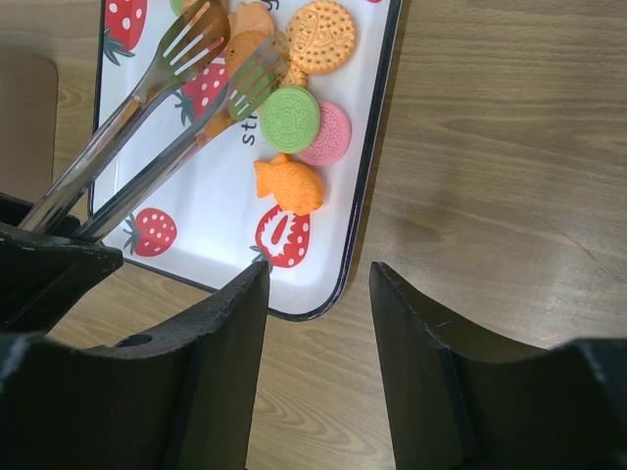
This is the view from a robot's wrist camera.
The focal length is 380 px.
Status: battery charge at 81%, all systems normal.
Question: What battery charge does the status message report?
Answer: 81%

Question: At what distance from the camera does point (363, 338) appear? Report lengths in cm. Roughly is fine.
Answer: around 28 cm

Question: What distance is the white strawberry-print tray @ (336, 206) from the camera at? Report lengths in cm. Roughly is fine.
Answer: around 27 cm

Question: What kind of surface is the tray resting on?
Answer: A brown wood-grain surface

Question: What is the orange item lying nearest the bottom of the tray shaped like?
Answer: It is shaped like a fish.

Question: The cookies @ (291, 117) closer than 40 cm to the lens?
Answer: yes

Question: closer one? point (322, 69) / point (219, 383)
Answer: point (219, 383)

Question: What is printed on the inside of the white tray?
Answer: It is printed with red strawberries with green leaves.

